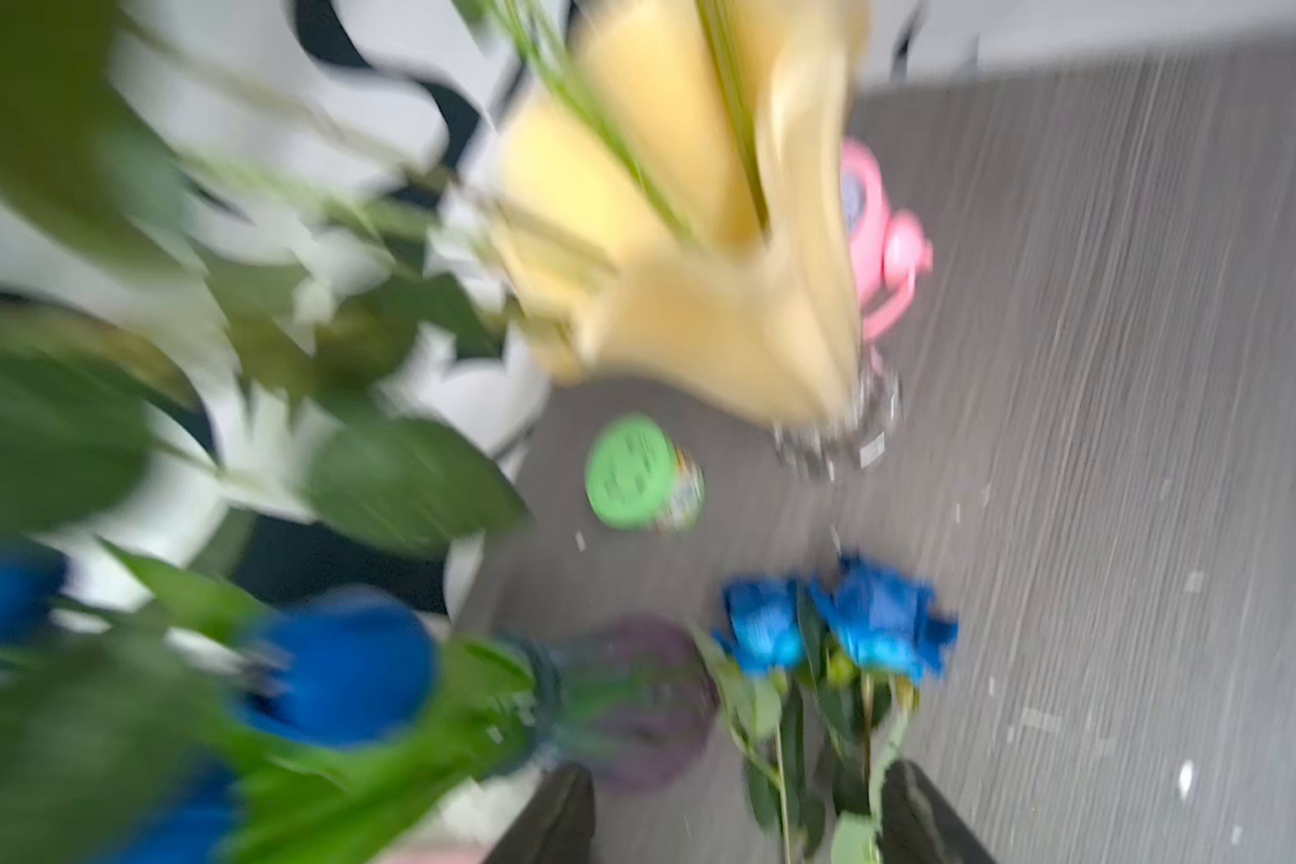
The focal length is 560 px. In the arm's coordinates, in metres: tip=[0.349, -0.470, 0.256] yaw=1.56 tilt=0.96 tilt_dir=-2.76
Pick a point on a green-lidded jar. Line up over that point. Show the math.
Green-lidded jar: at (641, 473)
Where the gripper would land: (943, 748)
Gap right in the picture ≈ -0.159 m
Gap up in the picture ≈ 0.153 m
Picture right, in the arm's axes = (cos(yaw), sin(yaw)) = (cos(1.56), sin(1.56)) = (0.011, 1.000)
Picture up, in the arm's axes = (-sin(yaw), cos(yaw)) = (-1.000, 0.011)
Move = gap right × picture right + gap up × picture up = -0.159 × (0.011, 1.000) + 0.153 × (-1.000, 0.011) = (-0.155, -0.157) m
Target = tip + move = (0.349, -0.470) + (-0.155, -0.157) = (0.194, -0.627) m
Length of the move = √((-0.155)² + (-0.157)²) = 0.221 m
Lined up before moving (within 0.02 m)? 0.221 ≥ 0.02, so no
